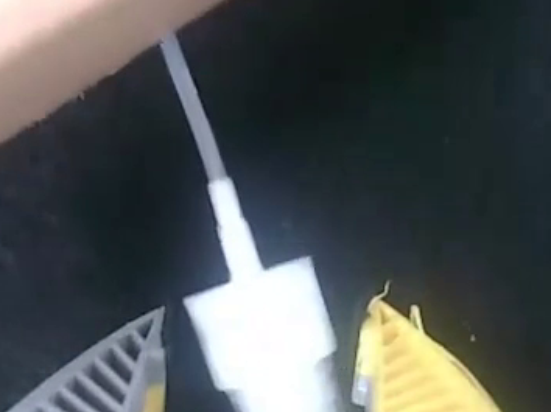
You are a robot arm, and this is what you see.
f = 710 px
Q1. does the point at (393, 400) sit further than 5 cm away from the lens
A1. Yes.

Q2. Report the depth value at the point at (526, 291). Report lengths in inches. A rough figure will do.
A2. Approx. 6 in.

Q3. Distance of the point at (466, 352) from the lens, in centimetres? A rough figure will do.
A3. Approx. 15 cm.

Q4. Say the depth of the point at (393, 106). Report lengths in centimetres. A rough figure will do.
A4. Approx. 15 cm.

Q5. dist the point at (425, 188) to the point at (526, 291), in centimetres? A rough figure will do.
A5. Approx. 3 cm.

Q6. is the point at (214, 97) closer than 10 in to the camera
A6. Yes.

